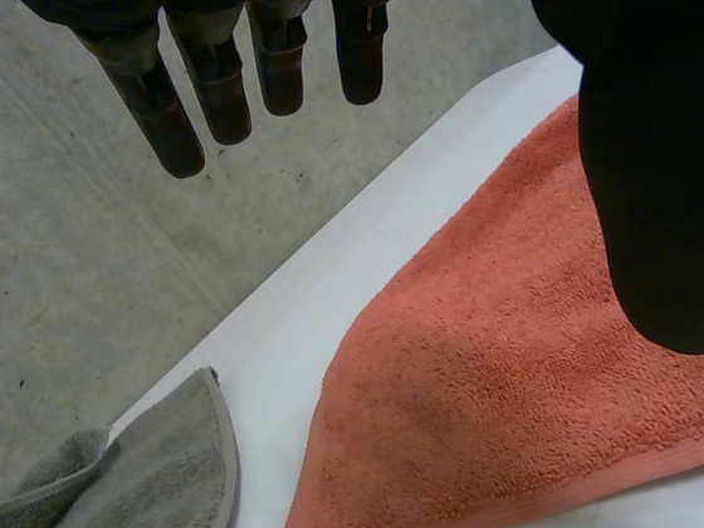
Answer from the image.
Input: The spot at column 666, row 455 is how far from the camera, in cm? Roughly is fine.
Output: 15cm from the camera.
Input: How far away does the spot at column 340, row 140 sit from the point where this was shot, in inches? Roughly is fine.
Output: 30in.
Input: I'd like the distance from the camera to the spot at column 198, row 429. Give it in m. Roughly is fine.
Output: Somewhere near 0.37m.
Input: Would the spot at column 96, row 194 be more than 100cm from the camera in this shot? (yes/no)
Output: no
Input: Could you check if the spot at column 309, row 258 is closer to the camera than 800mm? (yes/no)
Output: yes
